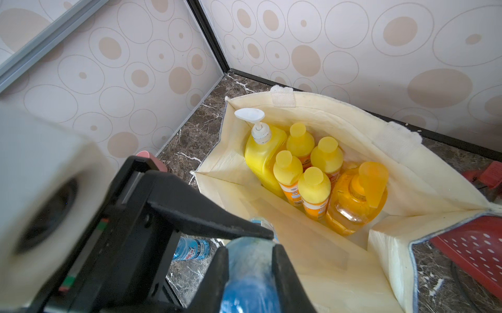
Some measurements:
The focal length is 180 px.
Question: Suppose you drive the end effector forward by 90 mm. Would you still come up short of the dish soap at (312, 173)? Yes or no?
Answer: yes

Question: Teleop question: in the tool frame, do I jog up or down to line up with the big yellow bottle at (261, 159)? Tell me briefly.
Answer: Move down.

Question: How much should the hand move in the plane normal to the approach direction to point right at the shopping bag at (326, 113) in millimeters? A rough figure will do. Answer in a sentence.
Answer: 117 mm to the right and 20 mm up should do it.

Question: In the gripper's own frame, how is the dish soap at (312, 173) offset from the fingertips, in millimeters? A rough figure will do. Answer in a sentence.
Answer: It's 92 mm to the right, 54 mm down and 165 mm forward in the gripper's frame.

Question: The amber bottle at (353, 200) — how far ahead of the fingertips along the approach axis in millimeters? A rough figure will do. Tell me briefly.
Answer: I'd say 154 mm.

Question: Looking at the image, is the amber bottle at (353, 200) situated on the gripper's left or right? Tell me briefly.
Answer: For the amber bottle at (353, 200), it's right.

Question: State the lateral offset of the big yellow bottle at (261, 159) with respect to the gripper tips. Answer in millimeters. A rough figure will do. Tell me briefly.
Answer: Should be 20 mm to the right.

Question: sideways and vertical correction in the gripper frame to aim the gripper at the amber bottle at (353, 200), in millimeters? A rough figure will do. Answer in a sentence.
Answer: It's 159 mm to the right and 93 mm down in the gripper's frame.

